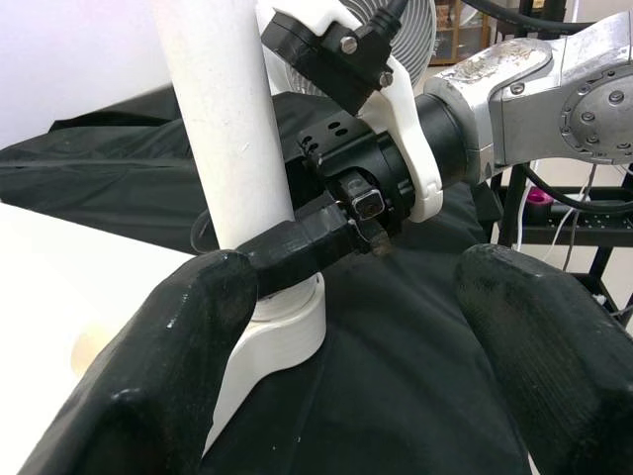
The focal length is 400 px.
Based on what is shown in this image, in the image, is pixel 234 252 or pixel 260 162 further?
pixel 260 162

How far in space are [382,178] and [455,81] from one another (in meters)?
0.059

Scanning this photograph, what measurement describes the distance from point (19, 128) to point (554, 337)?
2.221ft

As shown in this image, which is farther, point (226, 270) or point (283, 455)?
point (283, 455)

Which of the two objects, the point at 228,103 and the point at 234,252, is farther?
the point at 228,103

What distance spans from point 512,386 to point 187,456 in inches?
2.33

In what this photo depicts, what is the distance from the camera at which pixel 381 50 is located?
141 mm

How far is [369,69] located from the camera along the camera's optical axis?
0.471 ft

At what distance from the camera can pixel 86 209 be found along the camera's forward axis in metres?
0.427

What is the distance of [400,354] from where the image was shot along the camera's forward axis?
0.220m

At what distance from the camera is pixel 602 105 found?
170mm

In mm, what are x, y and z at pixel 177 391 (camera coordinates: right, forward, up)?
(-22, 60, -23)

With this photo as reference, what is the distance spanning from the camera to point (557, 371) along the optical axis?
0.063 m

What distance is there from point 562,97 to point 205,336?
0.589ft

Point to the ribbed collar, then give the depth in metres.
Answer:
(288, 301), 0.203 metres

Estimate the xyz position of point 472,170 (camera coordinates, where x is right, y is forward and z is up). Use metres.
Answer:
(0.074, 0.195, 0.032)

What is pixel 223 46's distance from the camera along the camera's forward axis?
5.90 inches

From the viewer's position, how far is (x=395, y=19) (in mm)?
140
